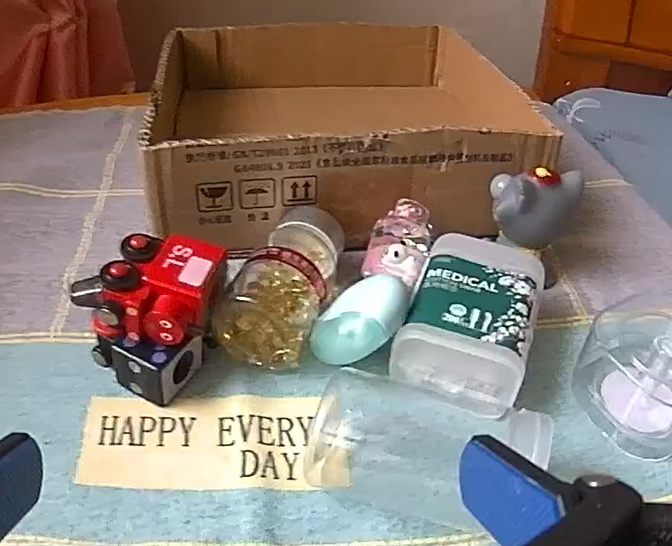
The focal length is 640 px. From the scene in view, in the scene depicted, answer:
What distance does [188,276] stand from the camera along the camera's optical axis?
0.282m

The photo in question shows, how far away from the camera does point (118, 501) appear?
0.811 ft

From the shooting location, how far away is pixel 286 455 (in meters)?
0.276

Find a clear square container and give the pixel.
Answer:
[649,373]

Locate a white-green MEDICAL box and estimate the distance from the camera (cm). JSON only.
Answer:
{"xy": [472, 326], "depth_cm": 28.8}

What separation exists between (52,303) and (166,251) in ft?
0.330

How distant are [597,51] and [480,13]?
250mm

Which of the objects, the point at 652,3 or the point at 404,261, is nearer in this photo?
the point at 404,261

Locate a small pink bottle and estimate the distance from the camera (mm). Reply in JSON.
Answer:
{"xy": [403, 235], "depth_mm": 352}

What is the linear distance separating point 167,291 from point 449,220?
19.0 centimetres

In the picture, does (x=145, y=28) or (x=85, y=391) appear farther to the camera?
(x=145, y=28)

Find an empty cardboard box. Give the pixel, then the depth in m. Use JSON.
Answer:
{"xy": [329, 158], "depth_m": 0.354}

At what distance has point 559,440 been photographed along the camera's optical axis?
0.289m

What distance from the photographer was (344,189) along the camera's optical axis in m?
0.368

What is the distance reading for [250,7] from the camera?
1029 millimetres

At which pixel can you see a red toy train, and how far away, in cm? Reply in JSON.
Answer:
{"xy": [157, 304], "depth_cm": 27.3}

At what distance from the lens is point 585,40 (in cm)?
88.6

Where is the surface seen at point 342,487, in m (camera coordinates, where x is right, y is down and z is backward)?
(0.004, 0.091, -0.264)

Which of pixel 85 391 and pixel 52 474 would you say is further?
pixel 85 391

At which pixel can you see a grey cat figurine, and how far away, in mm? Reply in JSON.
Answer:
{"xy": [532, 214], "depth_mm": 348}

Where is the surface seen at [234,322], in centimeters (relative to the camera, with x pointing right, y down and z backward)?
(-4.8, 2.3, -30.4)

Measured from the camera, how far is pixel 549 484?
0.104m

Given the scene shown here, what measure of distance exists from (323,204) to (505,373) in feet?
0.495
